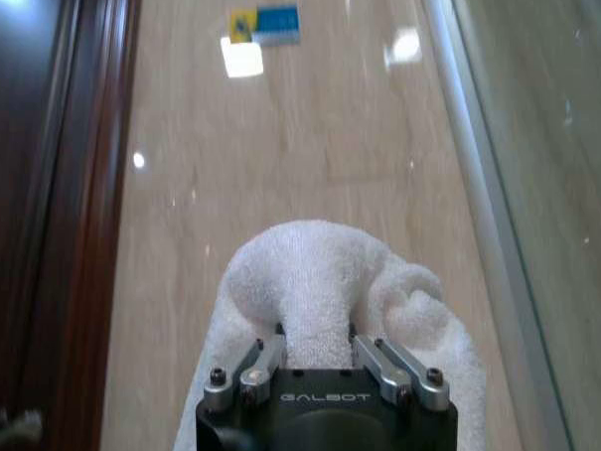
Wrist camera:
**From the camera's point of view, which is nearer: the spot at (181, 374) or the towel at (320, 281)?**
The towel at (320, 281).

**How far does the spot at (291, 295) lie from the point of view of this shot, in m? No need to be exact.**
0.19 m.

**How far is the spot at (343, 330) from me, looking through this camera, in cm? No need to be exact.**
18 cm.

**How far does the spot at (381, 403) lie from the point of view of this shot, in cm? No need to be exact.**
13 cm.

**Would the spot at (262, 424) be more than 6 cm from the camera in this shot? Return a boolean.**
True

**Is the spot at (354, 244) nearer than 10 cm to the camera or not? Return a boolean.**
False

